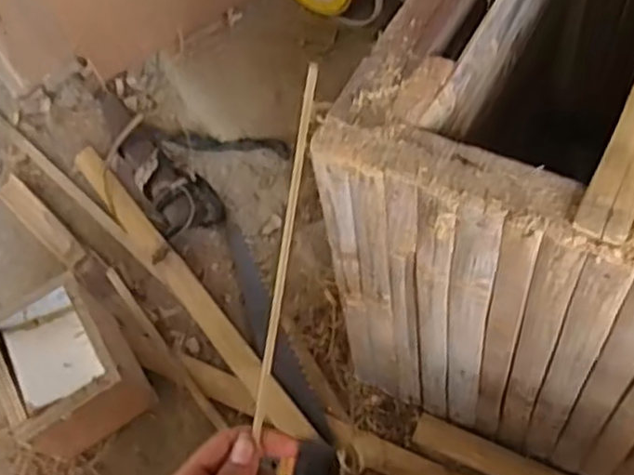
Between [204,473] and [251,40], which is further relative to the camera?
[251,40]

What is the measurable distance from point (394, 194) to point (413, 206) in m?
0.01

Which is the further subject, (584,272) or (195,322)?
(195,322)

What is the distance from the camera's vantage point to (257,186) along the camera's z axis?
990mm

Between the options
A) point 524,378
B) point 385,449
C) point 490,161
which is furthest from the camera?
point 385,449

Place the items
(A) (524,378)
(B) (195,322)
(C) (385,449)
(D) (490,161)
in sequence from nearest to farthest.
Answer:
(D) (490,161) < (A) (524,378) < (C) (385,449) < (B) (195,322)

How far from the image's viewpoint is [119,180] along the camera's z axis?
1.01 m

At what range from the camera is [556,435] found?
2.180 feet

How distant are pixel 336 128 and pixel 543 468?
45.1cm

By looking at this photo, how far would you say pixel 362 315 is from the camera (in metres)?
0.65

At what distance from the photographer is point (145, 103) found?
1102 mm

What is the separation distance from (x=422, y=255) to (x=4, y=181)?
0.76 m

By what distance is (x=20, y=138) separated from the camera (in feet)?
3.58

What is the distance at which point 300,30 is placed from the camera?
1112mm

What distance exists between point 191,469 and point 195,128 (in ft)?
2.37

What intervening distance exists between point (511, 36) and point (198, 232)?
1.713 feet

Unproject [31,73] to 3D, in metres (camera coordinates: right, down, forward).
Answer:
(-0.443, -0.254, 1.104)

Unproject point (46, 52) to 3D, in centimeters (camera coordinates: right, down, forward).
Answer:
(-41.7, -28.6, 109.8)

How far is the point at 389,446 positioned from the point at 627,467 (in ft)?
0.79

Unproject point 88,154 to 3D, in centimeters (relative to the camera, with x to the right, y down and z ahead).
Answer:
(-34.0, -12.3, 106.0)

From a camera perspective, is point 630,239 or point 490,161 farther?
point 490,161

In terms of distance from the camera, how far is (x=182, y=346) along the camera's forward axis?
87.8 centimetres

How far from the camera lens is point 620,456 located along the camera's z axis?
62.3 cm
